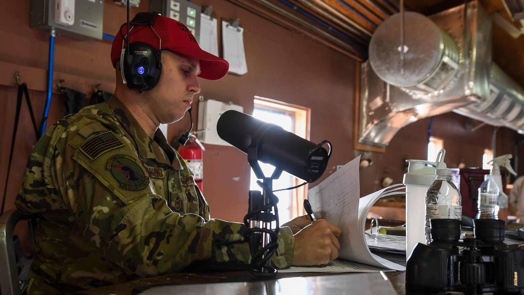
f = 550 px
Compared to 3 cm, is the black studio microphone wider? Answer yes or no.

yes

Check the length of the microphone stand.

21.6 cm

What's your best estimate of how long the black studio microphone is?

17.7 cm

